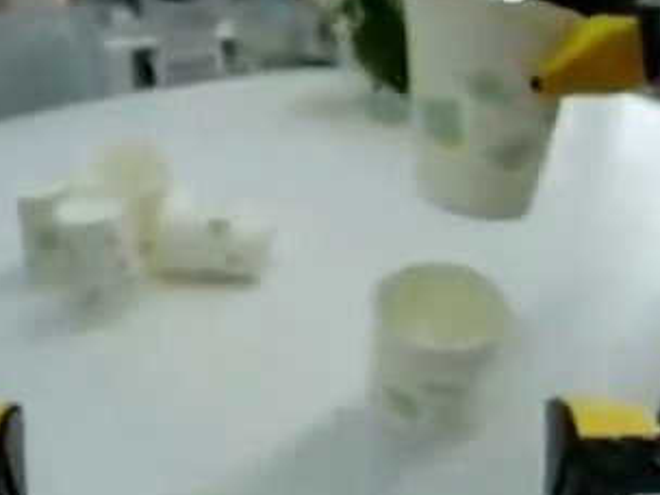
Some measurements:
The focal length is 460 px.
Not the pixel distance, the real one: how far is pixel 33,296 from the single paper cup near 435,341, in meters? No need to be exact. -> 0.32
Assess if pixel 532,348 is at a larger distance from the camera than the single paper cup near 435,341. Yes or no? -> Yes
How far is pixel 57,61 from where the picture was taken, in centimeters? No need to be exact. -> 92
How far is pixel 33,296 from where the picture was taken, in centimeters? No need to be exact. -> 33
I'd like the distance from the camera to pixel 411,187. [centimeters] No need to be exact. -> 57
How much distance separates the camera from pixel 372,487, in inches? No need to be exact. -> 9
